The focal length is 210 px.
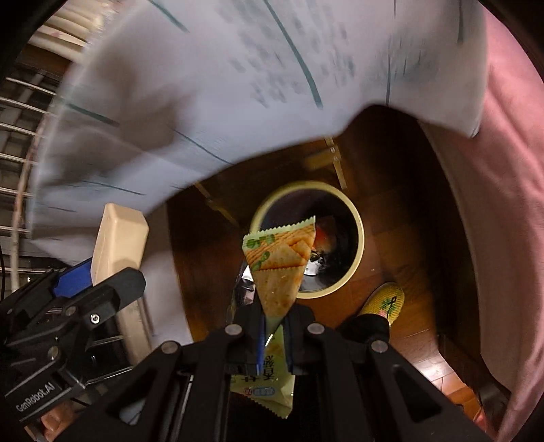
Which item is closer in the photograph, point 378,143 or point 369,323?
point 369,323

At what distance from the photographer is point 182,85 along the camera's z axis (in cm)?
9.1

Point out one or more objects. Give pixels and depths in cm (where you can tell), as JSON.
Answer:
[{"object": "pink bedspread", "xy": [503, 204]}, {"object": "dark wooden floor", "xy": [401, 245], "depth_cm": 53.0}, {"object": "round cream-rimmed trash bin", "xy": [357, 221], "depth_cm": 36.4}, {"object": "yellow slipper", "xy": [388, 301], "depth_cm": 49.0}, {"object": "cracker wrapper", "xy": [279, 262], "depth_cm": 10.1}]

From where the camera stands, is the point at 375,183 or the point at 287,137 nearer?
the point at 287,137

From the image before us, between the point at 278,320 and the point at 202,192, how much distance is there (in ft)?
1.737

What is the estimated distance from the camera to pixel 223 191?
0.556 metres

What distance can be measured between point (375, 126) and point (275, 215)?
460 millimetres

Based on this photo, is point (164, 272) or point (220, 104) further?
point (164, 272)

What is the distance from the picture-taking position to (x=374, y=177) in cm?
56.3

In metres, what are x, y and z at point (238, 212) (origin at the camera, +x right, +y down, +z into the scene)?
(-0.115, -0.069, 0.695)

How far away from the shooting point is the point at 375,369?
55 millimetres

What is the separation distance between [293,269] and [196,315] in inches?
31.66

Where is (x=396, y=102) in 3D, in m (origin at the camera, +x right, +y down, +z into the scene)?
(0.123, -0.131, 0.150)

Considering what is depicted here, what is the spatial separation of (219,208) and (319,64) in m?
0.543

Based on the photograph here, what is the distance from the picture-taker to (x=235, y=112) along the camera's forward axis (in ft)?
0.418

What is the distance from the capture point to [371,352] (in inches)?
2.46

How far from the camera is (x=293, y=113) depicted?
142mm

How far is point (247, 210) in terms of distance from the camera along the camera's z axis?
0.711m
